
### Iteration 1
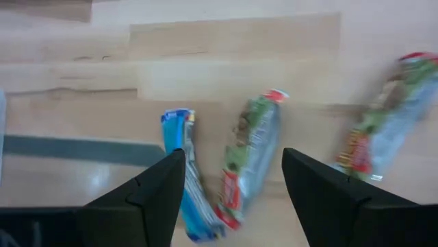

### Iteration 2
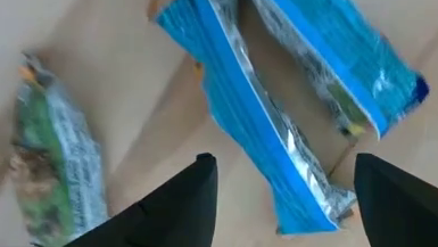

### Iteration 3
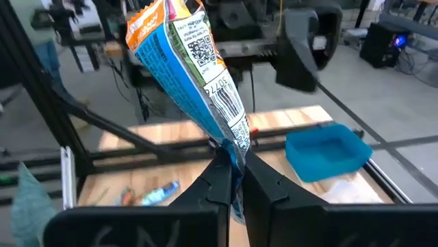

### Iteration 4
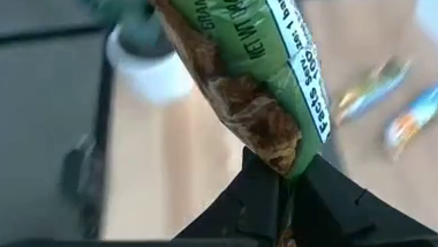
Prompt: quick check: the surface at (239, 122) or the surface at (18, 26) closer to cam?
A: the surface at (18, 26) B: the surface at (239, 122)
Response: B

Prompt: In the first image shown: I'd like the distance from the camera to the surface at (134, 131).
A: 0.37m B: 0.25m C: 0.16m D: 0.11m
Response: B

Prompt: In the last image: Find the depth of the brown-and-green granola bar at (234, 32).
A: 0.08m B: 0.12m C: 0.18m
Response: A

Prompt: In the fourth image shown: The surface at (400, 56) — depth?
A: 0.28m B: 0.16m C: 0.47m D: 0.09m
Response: C

